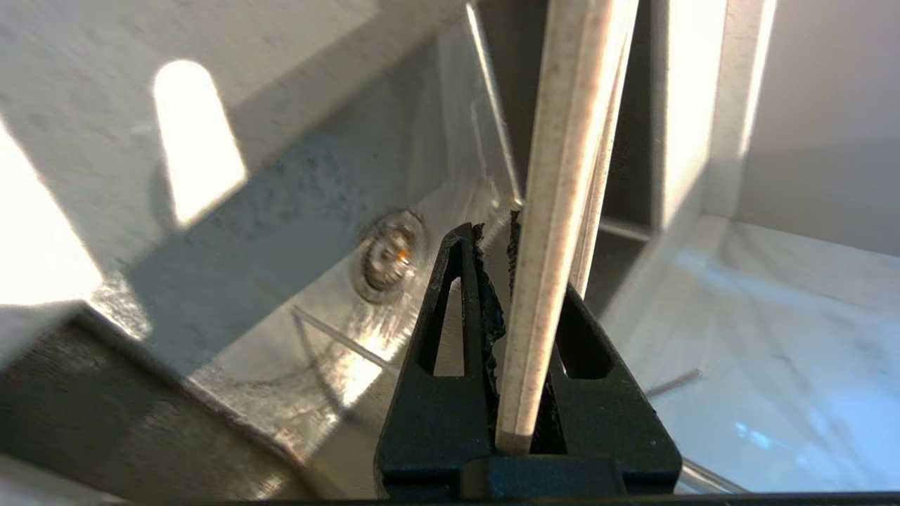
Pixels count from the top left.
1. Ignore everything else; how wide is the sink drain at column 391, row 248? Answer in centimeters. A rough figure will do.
11cm
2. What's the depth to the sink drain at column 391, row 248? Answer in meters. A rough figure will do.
0.53m
